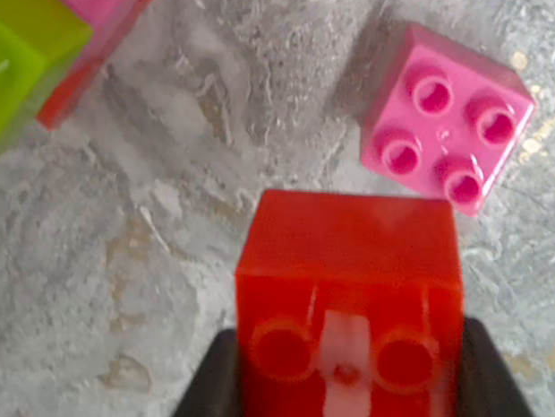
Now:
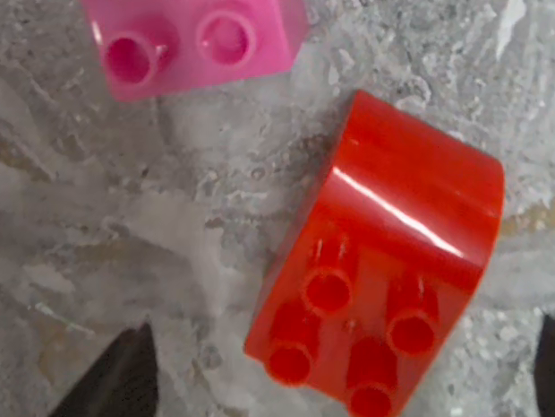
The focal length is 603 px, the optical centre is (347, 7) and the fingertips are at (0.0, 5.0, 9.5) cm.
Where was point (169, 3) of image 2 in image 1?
[447, 147]
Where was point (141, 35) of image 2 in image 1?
[421, 153]
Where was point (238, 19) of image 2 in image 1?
[475, 181]
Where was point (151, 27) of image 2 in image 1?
[422, 148]
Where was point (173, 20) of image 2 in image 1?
[442, 157]
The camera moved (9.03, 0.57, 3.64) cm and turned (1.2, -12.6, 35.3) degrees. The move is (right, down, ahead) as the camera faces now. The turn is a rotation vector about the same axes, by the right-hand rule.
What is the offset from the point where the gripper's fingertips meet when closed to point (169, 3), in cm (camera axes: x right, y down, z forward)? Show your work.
Same point in image 1: (447, 147)
Lens distortion: small
With the camera's turn undone = (447, 147) rotated by (-1.2, 12.6, -35.3) degrees = (657, 39)
Disparity in x = 657 - 169 = 488 px
Pixels from centre = 657 - 347 = 310 px
Depth = (focal length * move right - pixels from centre * move ahead) / disparity = (603 * 9.03 - 310 * 3.64) / 488 = (5445.09 - 1128.4) / 488 = 4316.69 / 488 = 8.8 cm
Right of the camera = (x - centre x) * depth / focal length = (169 - 347) * 8.8 / 603 = -2.6 cm
Down from the camera = (y - centre y) * depth / focal length = (3 - 7) * 8.8 / 603 = -0.1 cm
Offset = (right, down, depth) - fingertips = (-2.6, -0.1, 8.8) - (0.0, 5.0, 9.5) = (-2.6, -5.1, -0.7) cm
Would closing now pinch that exact spot? no
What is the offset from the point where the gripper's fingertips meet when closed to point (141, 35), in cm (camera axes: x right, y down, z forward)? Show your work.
Same point in image 1: (421, 153)
Lens distortion: small
With the camera's turn undone = (421, 153) rotated by (-1.2, 12.6, -35.3) degrees = (636, 60)
Disparity in x = 636 - 141 = 495 px
Pixels from centre = 636 - 347 = 289 px
Depth = (focal length * move right - pixels from centre * move ahead) / disparity = (603 * 9.03 - 289 * 3.64) / 495 = (5445.09 - 1051.96) / 495 = 4393.13 / 495 = 8.9 cm
Right of the camera = (x - centre x) * depth / focal length = (141 - 347) * 8.9 / 603 = -3.0 cm
Down from the camera = (y - centre y) * depth / focal length = (35 - 7) * 8.9 / 603 = 0.4 cm
Offset = (right, down, depth) - fingertips = (-3.0, 0.4, 8.9) - (0.0, 5.0, 9.5) = (-3.0, -4.6, -0.6) cm
Would closing now pinch that exact spot? no
